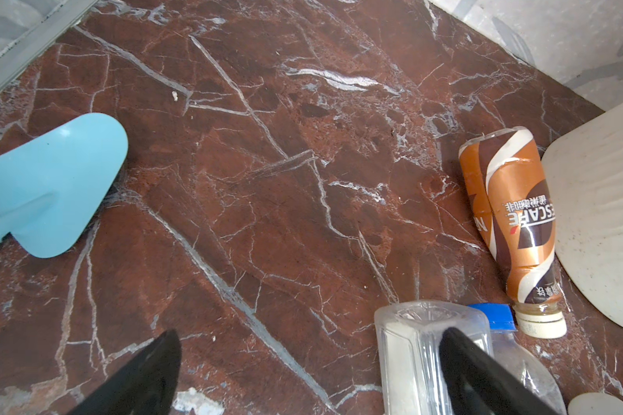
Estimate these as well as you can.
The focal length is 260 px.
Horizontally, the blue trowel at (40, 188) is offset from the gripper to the left.
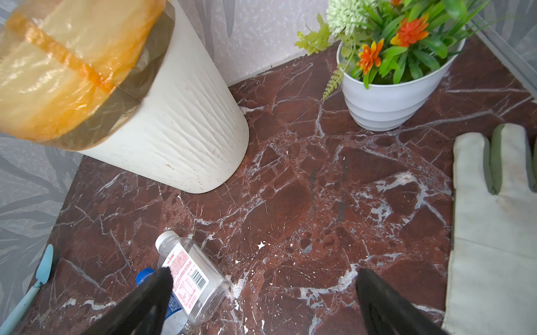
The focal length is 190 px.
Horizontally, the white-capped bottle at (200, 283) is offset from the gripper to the left.
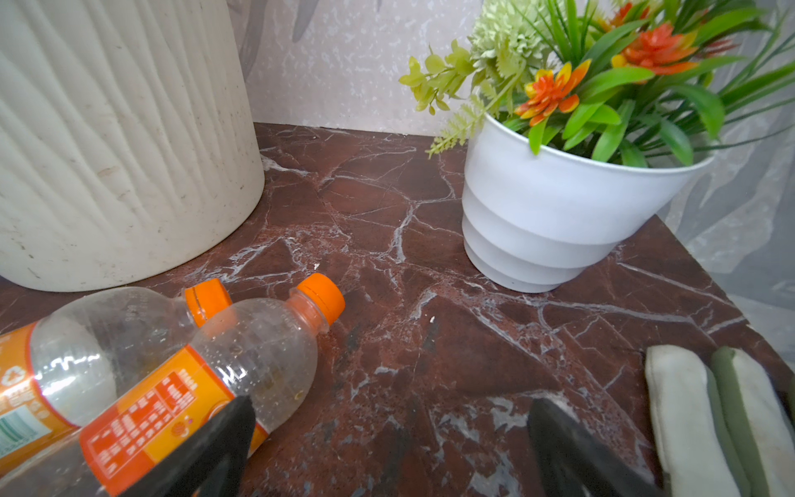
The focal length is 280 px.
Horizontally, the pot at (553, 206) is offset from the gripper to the right.
